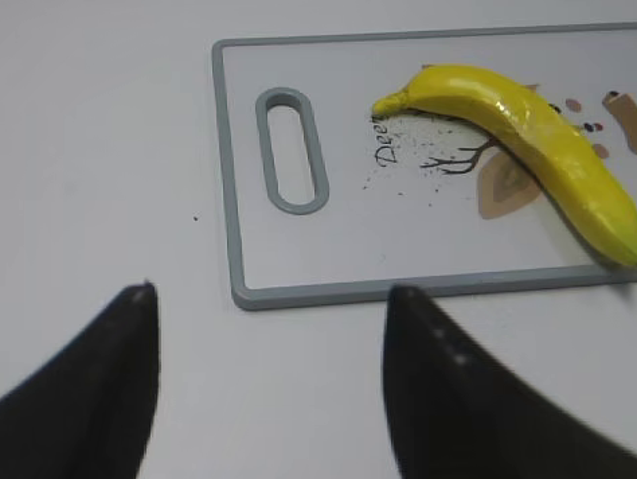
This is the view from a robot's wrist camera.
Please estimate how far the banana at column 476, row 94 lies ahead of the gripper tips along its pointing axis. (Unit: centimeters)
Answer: ~33.4 cm
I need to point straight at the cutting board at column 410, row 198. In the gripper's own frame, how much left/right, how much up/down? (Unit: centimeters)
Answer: 9.3 cm to the right and 10.0 cm down
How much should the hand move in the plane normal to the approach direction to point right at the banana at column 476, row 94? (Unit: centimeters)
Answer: 14.2 cm to the right and 4.3 cm down
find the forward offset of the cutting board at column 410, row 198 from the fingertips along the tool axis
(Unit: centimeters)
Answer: ~29.0 cm
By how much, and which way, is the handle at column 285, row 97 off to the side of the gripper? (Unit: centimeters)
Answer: 1.4 cm to the right
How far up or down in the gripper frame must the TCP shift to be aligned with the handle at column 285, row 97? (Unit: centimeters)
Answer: 5.5 cm down
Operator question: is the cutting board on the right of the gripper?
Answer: Yes
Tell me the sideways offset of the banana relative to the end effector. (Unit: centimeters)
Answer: 14.2 cm to the right
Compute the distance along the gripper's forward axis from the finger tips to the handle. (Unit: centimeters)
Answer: ~37.0 cm
